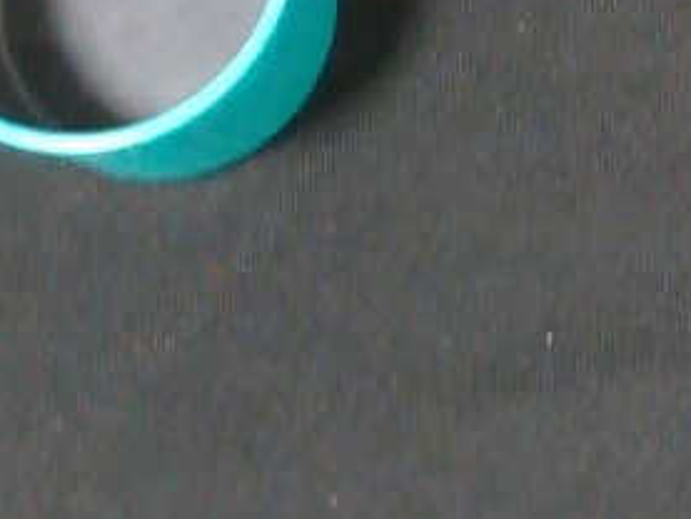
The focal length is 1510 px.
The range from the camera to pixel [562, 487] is 41.7 cm.
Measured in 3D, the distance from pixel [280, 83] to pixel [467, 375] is 9.6 cm.
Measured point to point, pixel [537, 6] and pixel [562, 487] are 13.7 cm apart.
